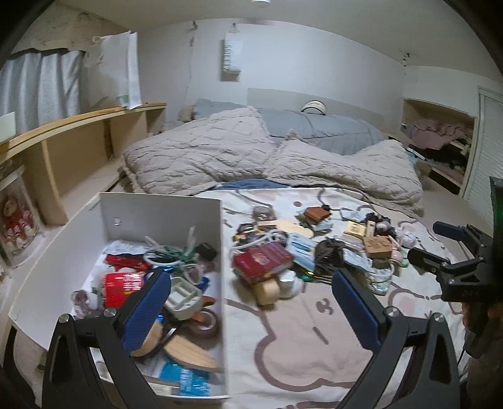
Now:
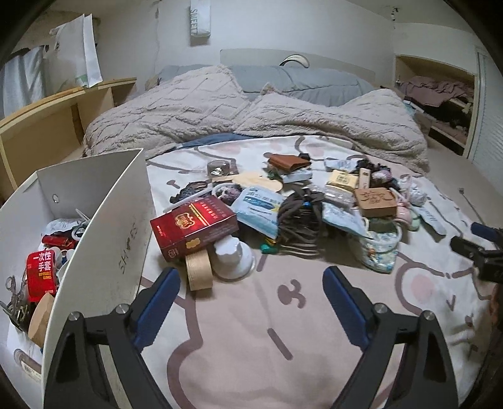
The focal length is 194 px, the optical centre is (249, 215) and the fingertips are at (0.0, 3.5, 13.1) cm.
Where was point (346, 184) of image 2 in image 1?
[358, 233]
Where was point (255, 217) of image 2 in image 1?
[300, 257]
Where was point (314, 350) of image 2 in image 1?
[341, 340]
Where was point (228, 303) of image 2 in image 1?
[287, 312]
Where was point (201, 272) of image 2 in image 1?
[272, 293]
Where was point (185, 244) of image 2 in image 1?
[264, 275]
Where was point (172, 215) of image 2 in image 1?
[250, 254]
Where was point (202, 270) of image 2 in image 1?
[273, 292]
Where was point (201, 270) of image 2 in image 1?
[273, 292]
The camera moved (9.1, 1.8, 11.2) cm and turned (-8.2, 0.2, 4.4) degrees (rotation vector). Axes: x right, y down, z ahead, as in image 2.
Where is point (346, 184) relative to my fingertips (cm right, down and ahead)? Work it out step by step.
Same point in image 1: (358, 233)
Lens distortion: too large to triangulate
Depth by eye ~ 30.8 cm
Right of the camera ~ 17.2 cm
Down from the camera ~ -5.6 cm
From the fingertips = (right, down, depth) - fingertips = (17.2, -5.6, 30.8) - (0.0, 3.5, 13.1) = (17.2, -9.1, 17.7) cm
Between the fingers? no
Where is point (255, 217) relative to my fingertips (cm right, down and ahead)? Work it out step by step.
Same point in image 1: (300, 257)
Lens distortion: too large to triangulate
Depth by eye ~ 23.9 cm
Right of the camera = (x - centre x) * depth / focal length = (255 - 249) * 23.9 / 194 = 0.7 cm
Down from the camera = (y - centre y) * depth / focal length = (217 - 215) * 23.9 / 194 = 0.2 cm
From the fingertips = (right, down, depth) - fingertips = (0.7, 0.2, 23.9) - (0.0, 3.5, 13.1) = (0.7, -3.3, 10.8) cm
Between the fingers? no
